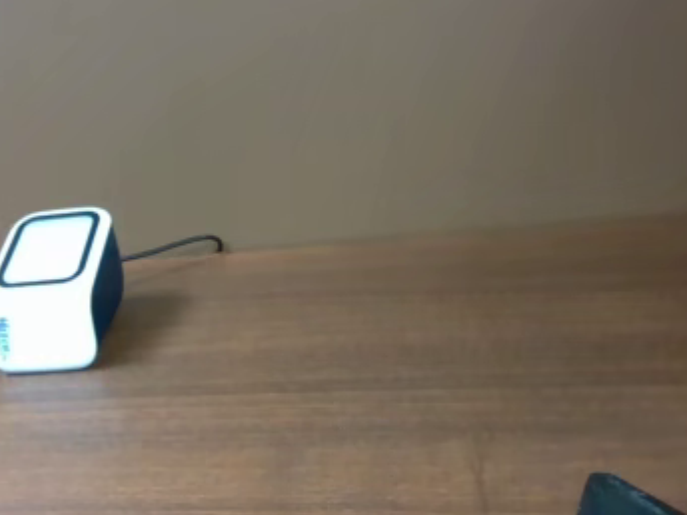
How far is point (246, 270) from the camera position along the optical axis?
0.603 metres

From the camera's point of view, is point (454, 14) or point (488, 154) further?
point (488, 154)

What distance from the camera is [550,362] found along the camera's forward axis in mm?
440

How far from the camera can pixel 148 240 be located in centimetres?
64.0

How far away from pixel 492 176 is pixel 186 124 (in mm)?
288

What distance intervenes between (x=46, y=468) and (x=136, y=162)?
0.319 meters

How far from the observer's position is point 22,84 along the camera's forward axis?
568mm

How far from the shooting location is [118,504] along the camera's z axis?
0.344 m

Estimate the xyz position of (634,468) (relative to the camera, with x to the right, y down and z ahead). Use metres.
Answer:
(0.148, 0.109, 0.351)

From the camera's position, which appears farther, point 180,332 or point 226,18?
point 226,18

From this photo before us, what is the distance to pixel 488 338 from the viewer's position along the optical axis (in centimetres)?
47.2

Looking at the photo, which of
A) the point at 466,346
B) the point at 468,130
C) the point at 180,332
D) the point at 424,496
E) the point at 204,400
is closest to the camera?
the point at 424,496

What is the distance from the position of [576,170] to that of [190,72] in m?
0.362

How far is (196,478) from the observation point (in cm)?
35.9

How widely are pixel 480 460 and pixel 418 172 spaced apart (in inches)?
12.58

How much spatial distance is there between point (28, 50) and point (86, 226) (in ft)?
0.609

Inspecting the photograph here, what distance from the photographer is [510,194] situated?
0.631m

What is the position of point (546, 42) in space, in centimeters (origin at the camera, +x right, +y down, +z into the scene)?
(16.9, -18.2, 57.3)

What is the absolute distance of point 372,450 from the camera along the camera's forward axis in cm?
37.5

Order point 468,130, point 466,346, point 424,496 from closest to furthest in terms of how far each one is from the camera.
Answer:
point 424,496, point 466,346, point 468,130

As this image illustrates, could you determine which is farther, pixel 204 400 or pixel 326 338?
pixel 326 338

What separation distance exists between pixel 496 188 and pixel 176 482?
0.406 metres

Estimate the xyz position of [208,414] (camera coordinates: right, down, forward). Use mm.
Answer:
(-88, 102, 412)
